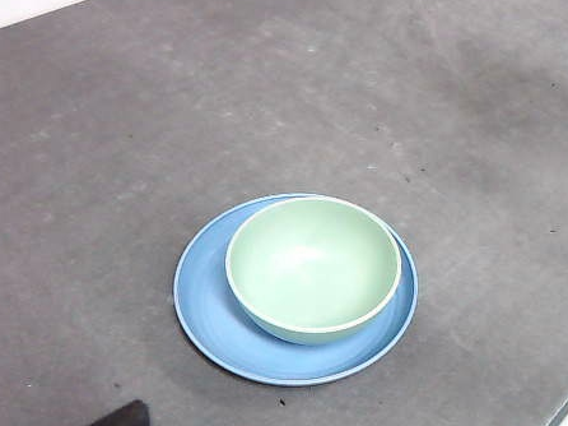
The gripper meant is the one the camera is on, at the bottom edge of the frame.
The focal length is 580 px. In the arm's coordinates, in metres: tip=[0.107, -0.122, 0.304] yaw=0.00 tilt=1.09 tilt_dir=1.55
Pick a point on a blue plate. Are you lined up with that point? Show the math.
Blue plate: pixel (217, 324)
Going straight down, the gripper lands: below the picture
Gap right in the picture ≈ -0.112 m
Gap up in the picture ≈ 0.223 m
Picture right, in the arm's axes = (cos(yaw), sin(yaw)) = (cos(0.00), sin(0.00)) = (1.000, 0.000)
Picture up, in the arm's axes = (-sin(yaw), cos(yaw)) = (0.000, 1.000)
Move = gap right × picture right + gap up × picture up = -0.112 × (1.000, 0.000) + 0.223 × (0.000, 1.000) = (-0.112, 0.223) m
Target = tip + move = (0.107, -0.122) + (-0.112, 0.223) = (-0.005, 0.101) m
Distance to move = √((-0.112)² + 0.223²) = 0.250 m
Lined up (within 0.02 m)? 0.250 ≥ 0.02, so no
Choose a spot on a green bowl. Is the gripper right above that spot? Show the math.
Green bowl: pixel (312, 262)
Going straight down, the gripper lands: below the picture
Gap right in the picture ≈ -0.039 m
Gap up in the picture ≈ 0.294 m
Picture right, in the arm's axes = (cos(yaw), sin(yaw)) = (cos(0.00), sin(0.00)) = (1.000, 0.000)
Picture up, in the arm's axes = (-sin(yaw), cos(yaw)) = (0.000, 1.000)
Move = gap right × picture right + gap up × picture up = -0.039 × (1.000, 0.000) + 0.294 × (0.000, 1.000) = (-0.039, 0.294) m
Target = tip + move = (0.107, -0.122) + (-0.039, 0.294) = (0.068, 0.172) m
Distance to move = √((-0.039)² + 0.294²) = 0.297 m
Lined up (within 0.02 m)? 0.297 ≥ 0.02, so no
